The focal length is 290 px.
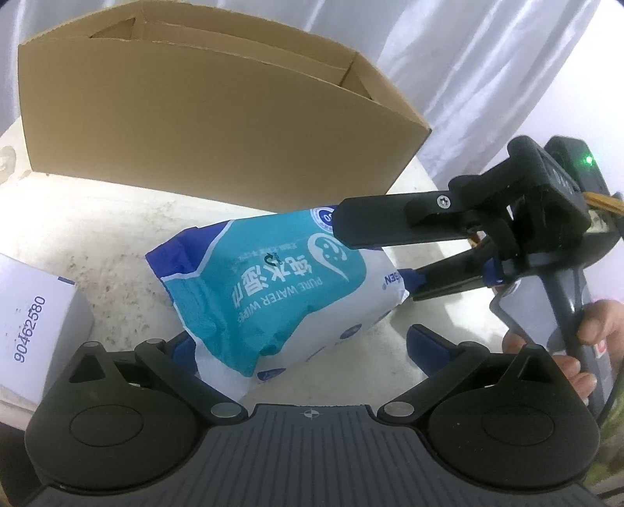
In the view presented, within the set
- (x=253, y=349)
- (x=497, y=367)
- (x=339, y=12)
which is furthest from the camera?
(x=339, y=12)

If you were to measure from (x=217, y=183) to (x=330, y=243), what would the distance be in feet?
0.34

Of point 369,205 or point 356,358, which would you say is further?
point 356,358

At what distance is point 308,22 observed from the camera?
0.35 meters

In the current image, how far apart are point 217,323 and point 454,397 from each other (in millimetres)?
88

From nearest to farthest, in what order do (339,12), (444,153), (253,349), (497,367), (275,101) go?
(497,367), (253,349), (275,101), (339,12), (444,153)

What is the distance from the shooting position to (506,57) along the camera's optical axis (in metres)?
0.42

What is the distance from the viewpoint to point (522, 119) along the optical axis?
585 millimetres

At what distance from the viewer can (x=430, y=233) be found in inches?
4.69

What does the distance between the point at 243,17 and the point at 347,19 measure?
20.5 cm

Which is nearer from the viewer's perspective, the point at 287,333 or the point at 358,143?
the point at 287,333

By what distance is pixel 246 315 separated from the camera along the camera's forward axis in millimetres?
105

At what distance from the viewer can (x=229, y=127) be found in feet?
0.50

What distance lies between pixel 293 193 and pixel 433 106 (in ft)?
1.78

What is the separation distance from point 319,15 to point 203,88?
1.224ft

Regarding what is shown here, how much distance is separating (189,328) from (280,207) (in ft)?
0.40

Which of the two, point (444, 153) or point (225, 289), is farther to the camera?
point (444, 153)

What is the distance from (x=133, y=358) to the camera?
0.264 feet

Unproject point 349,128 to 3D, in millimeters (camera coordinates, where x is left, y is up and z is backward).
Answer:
(-25, 79, -161)

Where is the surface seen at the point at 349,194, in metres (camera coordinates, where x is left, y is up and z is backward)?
(-0.030, 0.046, -0.201)

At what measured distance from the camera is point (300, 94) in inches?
5.58

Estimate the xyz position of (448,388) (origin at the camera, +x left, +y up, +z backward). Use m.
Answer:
(-0.039, -0.035, -0.068)

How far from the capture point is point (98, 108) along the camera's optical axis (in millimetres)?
127
